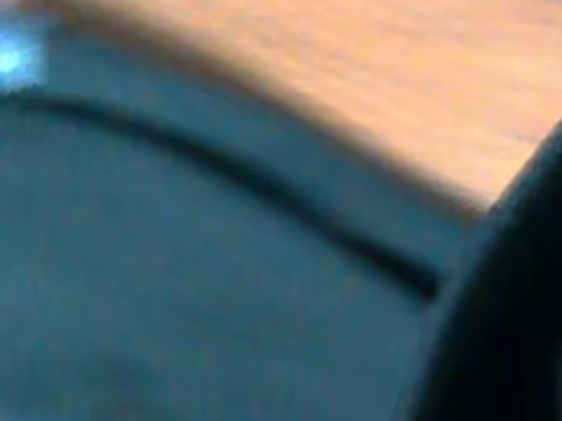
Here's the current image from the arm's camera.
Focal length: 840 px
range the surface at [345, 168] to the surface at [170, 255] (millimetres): 65
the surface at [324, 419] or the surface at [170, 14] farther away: surface at [170, 14]
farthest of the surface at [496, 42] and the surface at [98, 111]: surface at [98, 111]
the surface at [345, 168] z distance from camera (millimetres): 271
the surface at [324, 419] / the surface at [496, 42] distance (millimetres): 126
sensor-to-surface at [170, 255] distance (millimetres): 282
